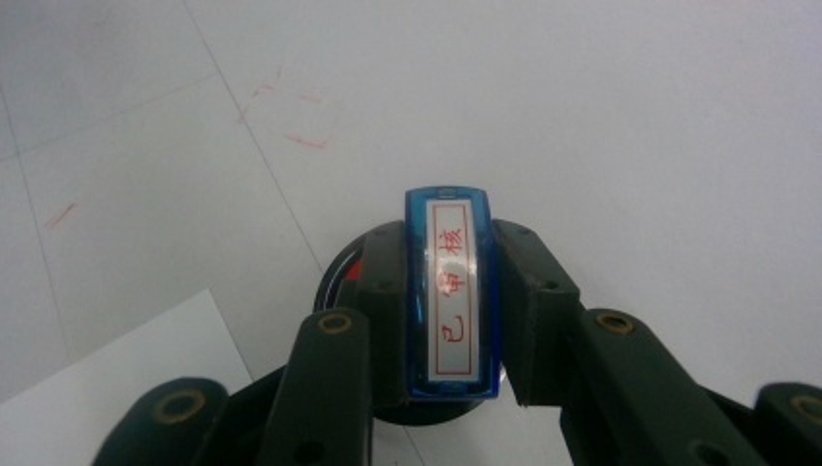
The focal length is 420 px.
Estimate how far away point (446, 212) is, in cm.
9.1
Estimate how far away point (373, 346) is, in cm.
7.6
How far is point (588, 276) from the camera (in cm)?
16.0
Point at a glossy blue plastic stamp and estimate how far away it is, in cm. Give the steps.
Location: (452, 266)
Opposite edges: (451, 187), (454, 398)
Span in pixels = √((454 - 451)² + (398 - 187)²) = 211 px
Actual span ≈ 4.4 cm
Depth = focal length · actual span / span in pixels = 420 · 4.4 / 211 = 8.8 cm
